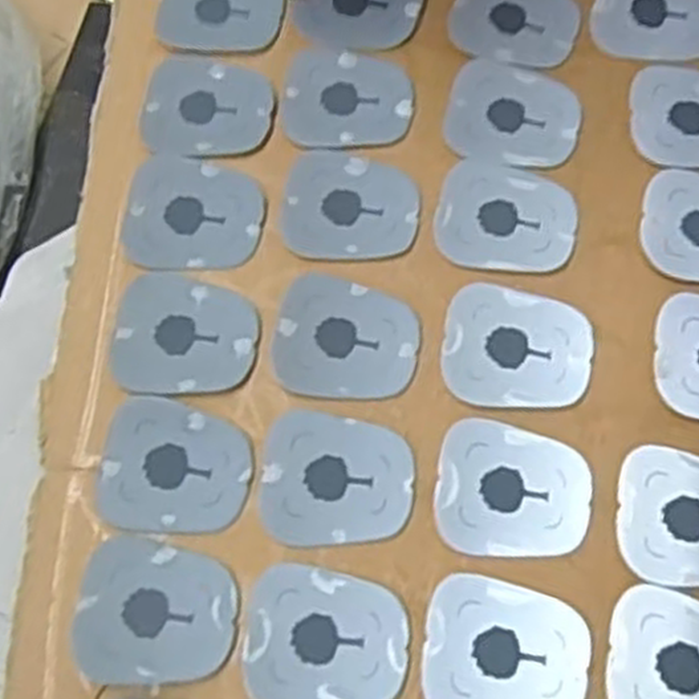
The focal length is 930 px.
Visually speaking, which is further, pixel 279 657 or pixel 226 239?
pixel 226 239

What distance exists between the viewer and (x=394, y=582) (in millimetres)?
235

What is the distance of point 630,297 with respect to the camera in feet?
0.85

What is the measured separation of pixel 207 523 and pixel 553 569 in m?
0.09

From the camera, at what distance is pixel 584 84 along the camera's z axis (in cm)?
28.4

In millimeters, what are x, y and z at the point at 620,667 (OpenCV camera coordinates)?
(64, 76, 231)

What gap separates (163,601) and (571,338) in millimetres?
126

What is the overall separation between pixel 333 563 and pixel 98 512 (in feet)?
0.20

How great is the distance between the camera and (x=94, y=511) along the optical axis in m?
0.24

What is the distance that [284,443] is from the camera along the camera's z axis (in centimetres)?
24.4

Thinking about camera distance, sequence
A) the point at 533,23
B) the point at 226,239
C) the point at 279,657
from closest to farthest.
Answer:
the point at 279,657 < the point at 226,239 < the point at 533,23

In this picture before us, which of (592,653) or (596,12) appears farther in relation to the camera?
(596,12)

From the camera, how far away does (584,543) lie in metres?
0.24

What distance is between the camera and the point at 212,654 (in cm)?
22.7

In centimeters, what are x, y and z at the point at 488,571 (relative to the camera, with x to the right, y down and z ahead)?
(3.4, 5.5, 23.8)

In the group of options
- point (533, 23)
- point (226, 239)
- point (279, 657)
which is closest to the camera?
point (279, 657)

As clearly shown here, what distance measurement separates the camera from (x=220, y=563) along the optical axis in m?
0.23

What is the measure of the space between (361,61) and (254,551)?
148mm

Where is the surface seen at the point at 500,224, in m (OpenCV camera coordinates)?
(0.043, -0.036, 0.265)

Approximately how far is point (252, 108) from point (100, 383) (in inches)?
3.69

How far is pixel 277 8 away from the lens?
286 millimetres

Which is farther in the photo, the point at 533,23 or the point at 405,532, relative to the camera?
the point at 533,23

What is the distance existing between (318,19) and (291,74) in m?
0.02
